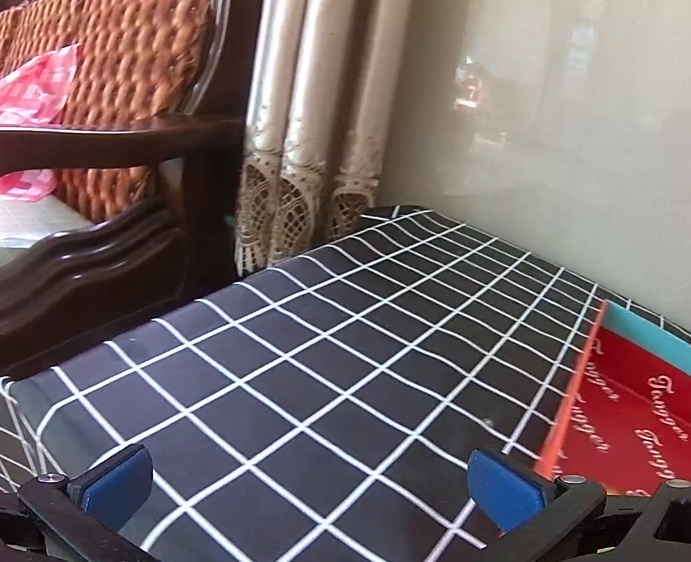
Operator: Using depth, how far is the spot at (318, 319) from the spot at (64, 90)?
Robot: around 81.5 cm
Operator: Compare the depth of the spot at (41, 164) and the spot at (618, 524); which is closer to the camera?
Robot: the spot at (618, 524)
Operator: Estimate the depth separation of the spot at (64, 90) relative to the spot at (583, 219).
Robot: around 25.2 cm
